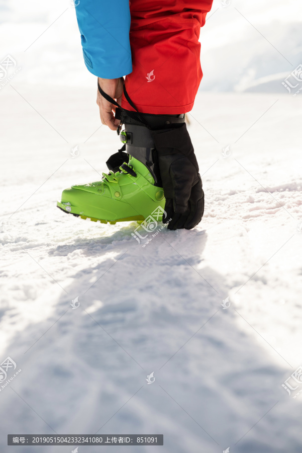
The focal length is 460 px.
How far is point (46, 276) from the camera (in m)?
1.040
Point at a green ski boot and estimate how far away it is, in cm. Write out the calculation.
Pixel: (124, 178)
Edge pixels: (93, 220), (172, 115)
Apparent size = √((172 − 93)² + (220 − 115)²) = 131 px
Physical size ≈ 35.3 cm
Depth = focal length × physical size / apparent size = 460 × 35.3 / 131 = 124.0 cm
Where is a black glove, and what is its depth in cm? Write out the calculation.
Pixel: (179, 177)
Edge pixels: (171, 129), (187, 228)
Apparent size = √((187 − 171)² + (228 − 129)²) = 100 px
Physical size ≈ 26.0 cm
Depth = focal length × physical size / apparent size = 460 × 26.0 / 100 = 119.6 cm
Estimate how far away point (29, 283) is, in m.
1.008
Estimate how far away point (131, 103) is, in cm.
118.6
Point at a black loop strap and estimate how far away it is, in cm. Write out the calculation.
Pixel: (128, 112)
Edge pixels: (97, 84), (149, 127)
Apparent size = √((149 − 97)² + (127 − 84)²) = 67 px
Physical size ≈ 17.6 cm
Depth = focal length × physical size / apparent size = 460 × 17.6 / 67 = 120.8 cm
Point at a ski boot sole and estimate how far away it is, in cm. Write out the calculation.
Pixel: (104, 221)
Edge pixels: (57, 207), (142, 221)
Apparent size = √((142 − 57)² + (221 − 207)²) = 86 px
Physical size ≈ 24.0 cm
Depth = focal length × physical size / apparent size = 460 × 24.0 / 86 = 128.4 cm
